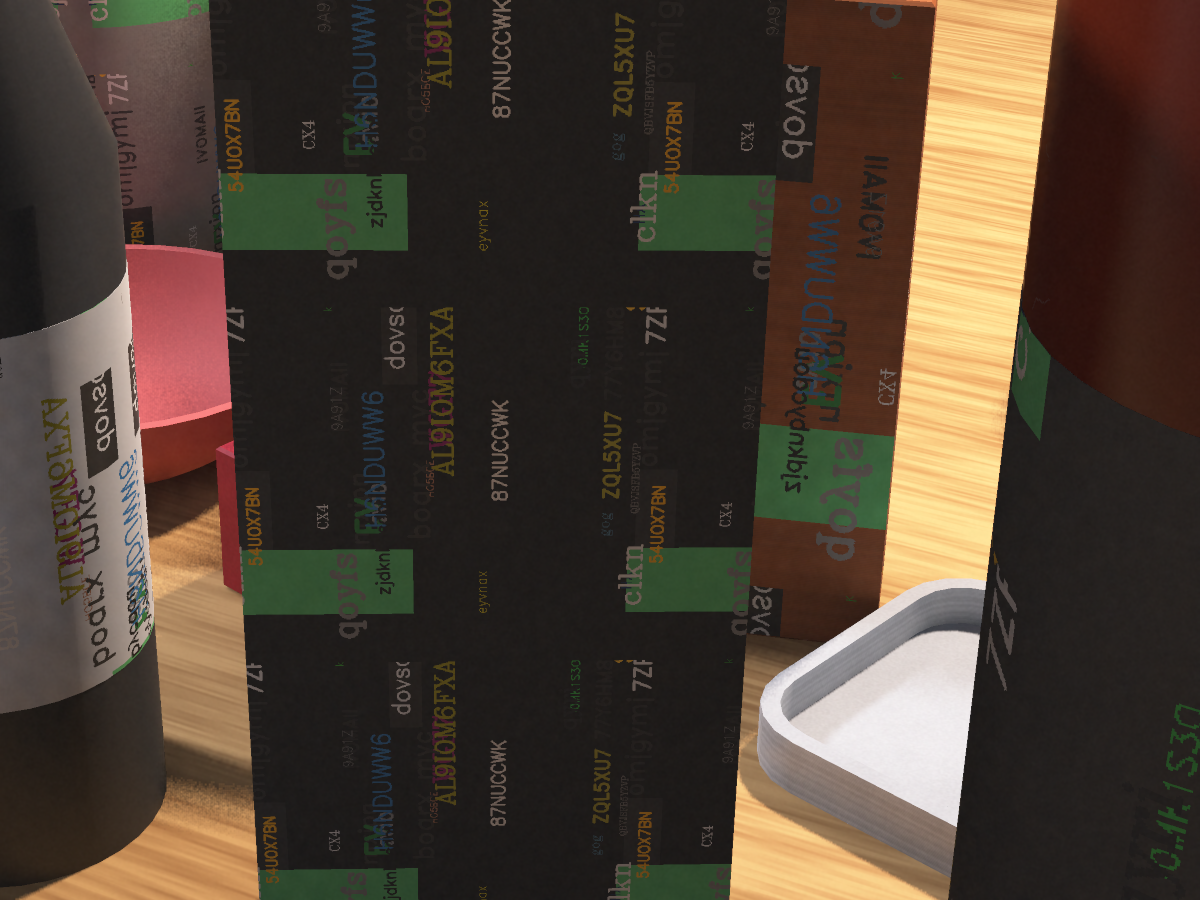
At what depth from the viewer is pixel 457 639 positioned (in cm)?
34.1

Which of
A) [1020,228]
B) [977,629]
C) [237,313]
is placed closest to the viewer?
[237,313]

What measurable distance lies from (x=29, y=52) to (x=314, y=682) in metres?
0.12

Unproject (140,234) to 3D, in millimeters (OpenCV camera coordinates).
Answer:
(-127, -60, 651)

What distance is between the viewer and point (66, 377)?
0.41 meters

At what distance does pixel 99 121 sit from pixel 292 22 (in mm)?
122

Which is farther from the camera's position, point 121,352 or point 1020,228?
point 1020,228

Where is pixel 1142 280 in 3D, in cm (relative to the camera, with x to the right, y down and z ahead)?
(6.7, -2.1, 29.0)

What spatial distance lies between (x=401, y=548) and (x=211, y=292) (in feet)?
1.04

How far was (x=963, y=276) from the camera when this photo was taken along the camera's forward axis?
71.4cm

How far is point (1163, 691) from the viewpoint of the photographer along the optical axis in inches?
12.13

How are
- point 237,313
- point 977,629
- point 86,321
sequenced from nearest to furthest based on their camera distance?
point 237,313 < point 86,321 < point 977,629

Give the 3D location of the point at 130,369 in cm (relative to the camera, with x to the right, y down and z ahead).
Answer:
(-8.6, -1.5, 42.9)

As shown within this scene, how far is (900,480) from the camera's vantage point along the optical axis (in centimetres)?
60.0

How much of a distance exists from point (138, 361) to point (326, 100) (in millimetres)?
346

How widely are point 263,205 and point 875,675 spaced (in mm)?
247

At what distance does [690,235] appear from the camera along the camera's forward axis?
0.31 metres

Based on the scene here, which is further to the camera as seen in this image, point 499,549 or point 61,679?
point 61,679

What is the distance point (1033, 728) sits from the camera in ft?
1.08

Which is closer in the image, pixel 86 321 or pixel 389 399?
pixel 389 399

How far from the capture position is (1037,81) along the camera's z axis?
87.2cm

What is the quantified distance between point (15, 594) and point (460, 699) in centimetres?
11.3

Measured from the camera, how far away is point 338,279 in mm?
313
